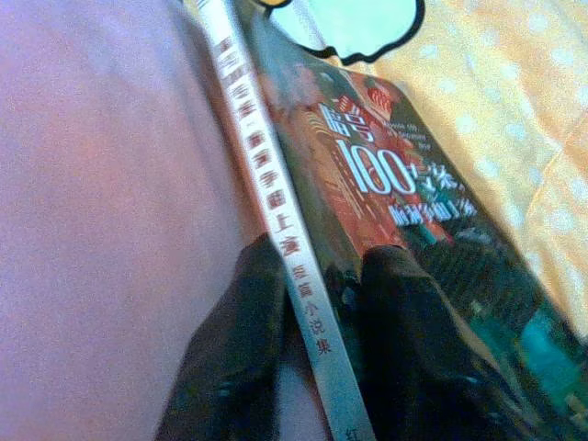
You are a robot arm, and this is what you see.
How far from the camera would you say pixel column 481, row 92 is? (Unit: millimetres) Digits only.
197
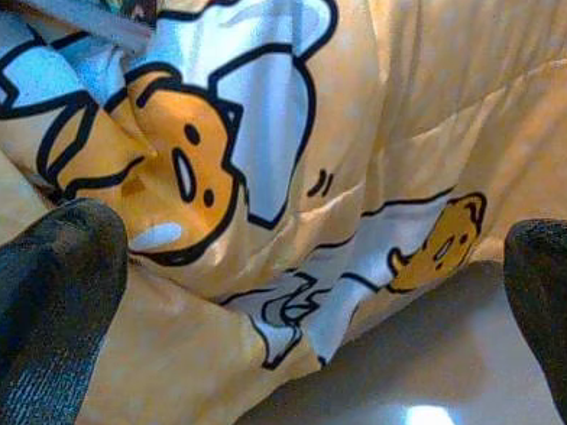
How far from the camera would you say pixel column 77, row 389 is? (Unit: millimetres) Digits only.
86
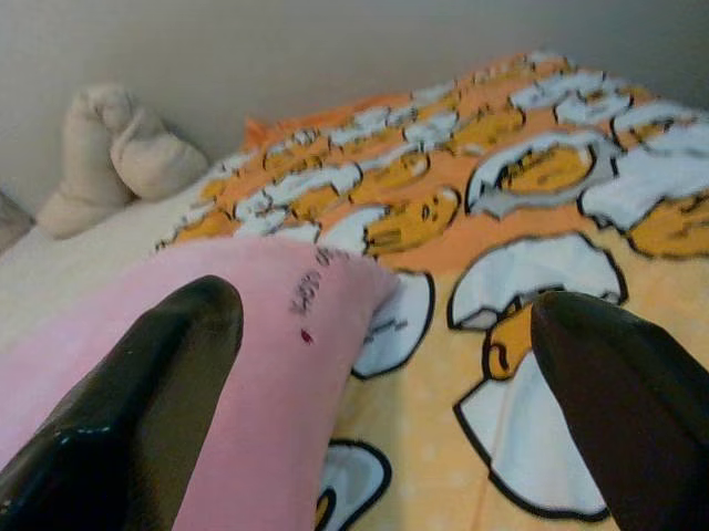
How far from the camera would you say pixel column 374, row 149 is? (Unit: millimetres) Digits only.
804
